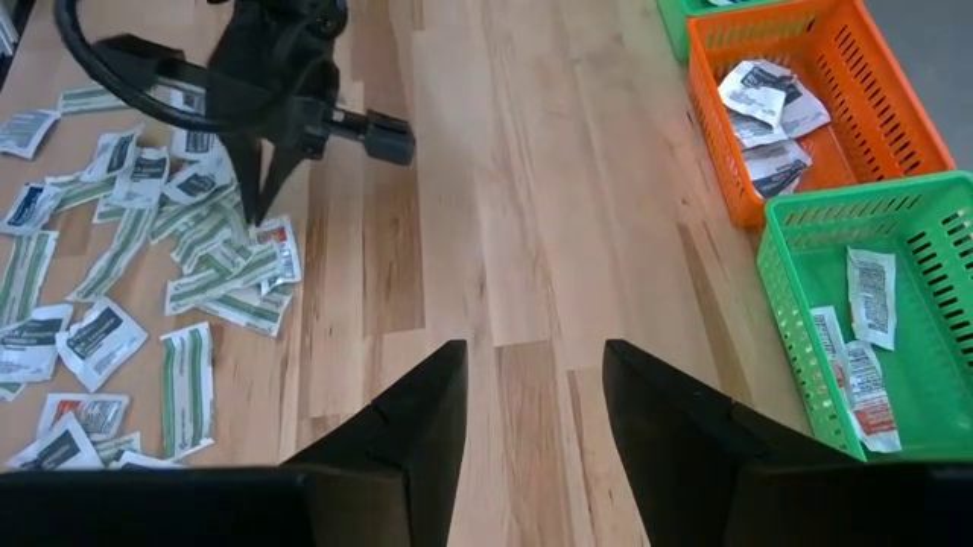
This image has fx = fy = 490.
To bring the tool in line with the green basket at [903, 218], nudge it right.
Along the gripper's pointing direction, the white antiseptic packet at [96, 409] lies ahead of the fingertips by 17.9 centimetres.
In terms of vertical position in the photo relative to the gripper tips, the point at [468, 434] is further down.
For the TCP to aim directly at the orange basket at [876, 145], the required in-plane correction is 23.4 centimetres right and 2.3 centimetres up.
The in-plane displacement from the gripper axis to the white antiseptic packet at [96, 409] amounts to 28.0 centimetres left and 14.5 centimetres down.
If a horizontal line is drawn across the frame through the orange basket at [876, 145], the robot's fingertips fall below it.
